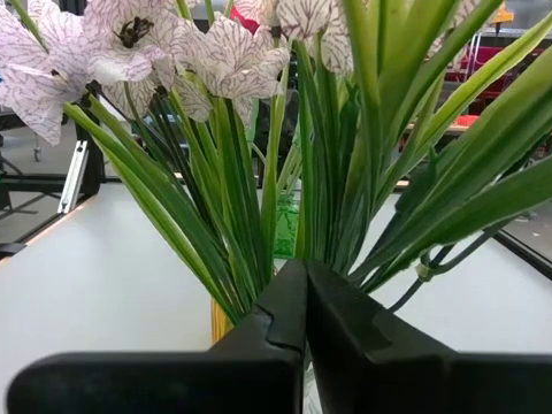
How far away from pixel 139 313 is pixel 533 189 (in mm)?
372

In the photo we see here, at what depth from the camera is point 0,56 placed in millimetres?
117

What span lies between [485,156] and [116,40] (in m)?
0.12

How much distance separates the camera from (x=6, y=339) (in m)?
0.34

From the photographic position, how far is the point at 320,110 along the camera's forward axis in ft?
0.41

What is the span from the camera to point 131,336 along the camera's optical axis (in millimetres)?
350

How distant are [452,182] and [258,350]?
0.09 m

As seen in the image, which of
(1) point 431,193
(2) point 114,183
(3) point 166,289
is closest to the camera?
(1) point 431,193

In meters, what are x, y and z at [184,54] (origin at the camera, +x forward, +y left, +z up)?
(0.122, 0.030, 0.050)

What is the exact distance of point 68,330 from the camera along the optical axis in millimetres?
353

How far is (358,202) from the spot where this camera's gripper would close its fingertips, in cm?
3.7

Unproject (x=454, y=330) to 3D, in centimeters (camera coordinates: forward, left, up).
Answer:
(38.1, -18.4, -12.7)

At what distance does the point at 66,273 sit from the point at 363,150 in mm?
446

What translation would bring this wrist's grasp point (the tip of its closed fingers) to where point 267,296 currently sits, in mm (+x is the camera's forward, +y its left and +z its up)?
(-31, 11, 0)

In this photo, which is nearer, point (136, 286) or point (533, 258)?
point (136, 286)

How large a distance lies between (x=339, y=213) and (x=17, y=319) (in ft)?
1.25

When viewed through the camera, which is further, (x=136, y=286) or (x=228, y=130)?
(x=136, y=286)

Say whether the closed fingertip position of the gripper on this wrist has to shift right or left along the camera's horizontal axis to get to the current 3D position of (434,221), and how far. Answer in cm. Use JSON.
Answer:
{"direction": "right", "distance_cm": 4.3}

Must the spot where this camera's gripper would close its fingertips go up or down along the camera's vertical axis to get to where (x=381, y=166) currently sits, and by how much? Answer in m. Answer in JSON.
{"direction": "up", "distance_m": 0.033}

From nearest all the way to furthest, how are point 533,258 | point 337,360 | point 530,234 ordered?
point 337,360 → point 533,258 → point 530,234

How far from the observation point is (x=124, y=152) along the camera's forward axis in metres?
0.13

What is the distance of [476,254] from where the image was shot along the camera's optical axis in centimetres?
54.2

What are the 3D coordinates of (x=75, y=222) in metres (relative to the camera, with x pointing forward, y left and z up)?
(0.596, 0.326, -0.025)

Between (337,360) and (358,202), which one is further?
(358,202)

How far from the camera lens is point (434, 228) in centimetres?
12.2

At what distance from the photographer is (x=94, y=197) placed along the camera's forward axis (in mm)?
707

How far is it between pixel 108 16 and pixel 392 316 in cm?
11.9
